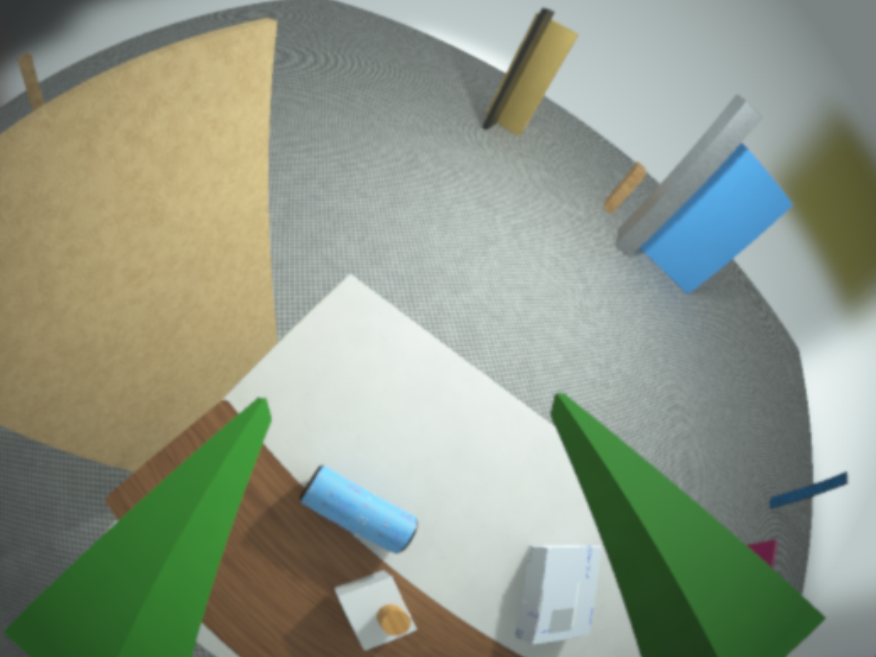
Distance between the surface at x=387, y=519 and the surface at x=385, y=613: 110mm
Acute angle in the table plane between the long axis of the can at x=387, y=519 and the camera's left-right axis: 25 degrees
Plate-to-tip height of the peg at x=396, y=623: 30mm
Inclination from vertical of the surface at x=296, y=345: 90 degrees
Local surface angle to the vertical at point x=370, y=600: 89 degrees
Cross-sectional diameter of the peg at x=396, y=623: 31mm
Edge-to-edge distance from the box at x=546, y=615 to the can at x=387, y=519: 183mm
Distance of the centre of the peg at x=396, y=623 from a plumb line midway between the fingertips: 180mm
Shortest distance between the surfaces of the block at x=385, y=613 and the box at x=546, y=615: 162mm
